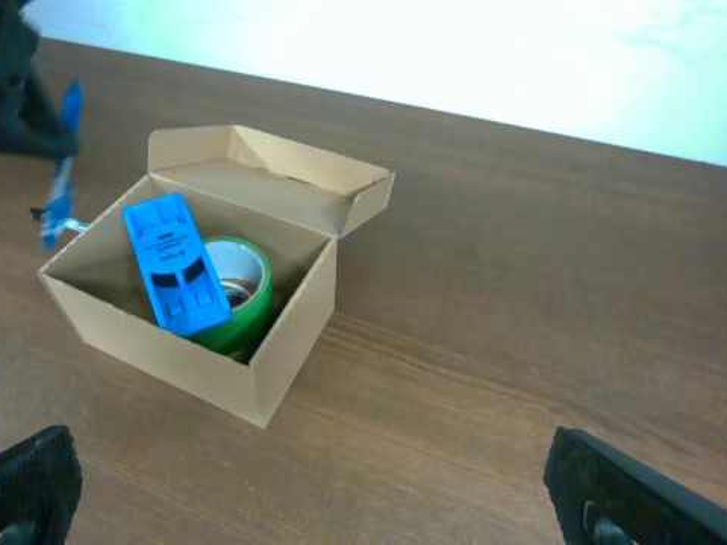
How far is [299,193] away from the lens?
49.4 centimetres

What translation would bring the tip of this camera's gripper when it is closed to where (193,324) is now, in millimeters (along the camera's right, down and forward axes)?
(-116, 4, 257)

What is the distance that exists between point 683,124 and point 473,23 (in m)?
0.291

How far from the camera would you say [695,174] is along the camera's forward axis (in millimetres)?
654

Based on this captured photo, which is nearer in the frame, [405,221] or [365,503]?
[365,503]

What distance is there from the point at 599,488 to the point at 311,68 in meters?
0.743

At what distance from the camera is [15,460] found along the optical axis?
7.1 cm

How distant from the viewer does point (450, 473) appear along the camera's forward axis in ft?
1.259

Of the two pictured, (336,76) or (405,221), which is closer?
(405,221)

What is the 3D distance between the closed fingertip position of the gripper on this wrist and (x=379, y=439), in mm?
318

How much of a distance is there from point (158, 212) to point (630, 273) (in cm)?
47.2

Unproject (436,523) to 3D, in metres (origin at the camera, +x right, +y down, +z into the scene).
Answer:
(0.052, 0.181, 0.359)

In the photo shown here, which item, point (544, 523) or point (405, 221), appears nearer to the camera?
point (544, 523)

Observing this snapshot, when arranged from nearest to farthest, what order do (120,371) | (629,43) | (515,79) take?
(120,371)
(629,43)
(515,79)

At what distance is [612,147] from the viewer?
2.236 feet

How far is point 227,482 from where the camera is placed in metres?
0.363

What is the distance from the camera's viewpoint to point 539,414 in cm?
42.3

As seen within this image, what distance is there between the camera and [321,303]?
1.395ft

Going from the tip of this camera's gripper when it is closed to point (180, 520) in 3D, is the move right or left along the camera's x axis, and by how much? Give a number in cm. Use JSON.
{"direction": "left", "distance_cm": 12.3}

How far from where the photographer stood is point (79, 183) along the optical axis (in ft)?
1.867

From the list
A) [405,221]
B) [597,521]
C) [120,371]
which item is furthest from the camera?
[405,221]

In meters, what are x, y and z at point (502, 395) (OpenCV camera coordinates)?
(0.116, 0.105, 0.430)

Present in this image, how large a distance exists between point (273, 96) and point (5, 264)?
427 millimetres

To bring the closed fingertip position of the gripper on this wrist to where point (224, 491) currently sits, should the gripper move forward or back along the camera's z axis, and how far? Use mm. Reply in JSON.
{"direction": "forward", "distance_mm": 264}

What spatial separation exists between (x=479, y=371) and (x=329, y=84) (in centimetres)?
50.1

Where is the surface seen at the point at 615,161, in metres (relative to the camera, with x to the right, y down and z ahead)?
(0.321, -0.143, 0.661)

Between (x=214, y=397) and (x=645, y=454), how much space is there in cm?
34.5
